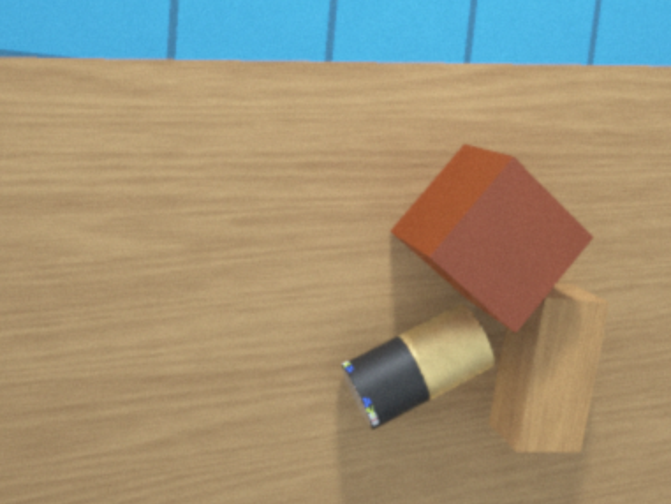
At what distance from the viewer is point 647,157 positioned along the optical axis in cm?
33.2

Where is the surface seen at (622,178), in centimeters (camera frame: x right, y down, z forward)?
(11.5, -2.9, 33.1)

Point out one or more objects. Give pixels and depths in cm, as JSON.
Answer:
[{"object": "block", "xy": [494, 233], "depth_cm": 27.5}, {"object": "battery", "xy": [418, 365], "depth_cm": 29.9}]

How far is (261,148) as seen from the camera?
29.4 centimetres

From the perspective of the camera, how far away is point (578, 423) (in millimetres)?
319

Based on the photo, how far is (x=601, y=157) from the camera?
32.7 cm

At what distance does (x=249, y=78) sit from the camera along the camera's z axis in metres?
0.288

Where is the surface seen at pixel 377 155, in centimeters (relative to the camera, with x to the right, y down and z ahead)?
(1.5, -3.4, 30.5)

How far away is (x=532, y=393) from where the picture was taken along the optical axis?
1.020 feet

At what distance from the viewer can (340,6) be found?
290mm

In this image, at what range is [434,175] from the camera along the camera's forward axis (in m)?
0.311
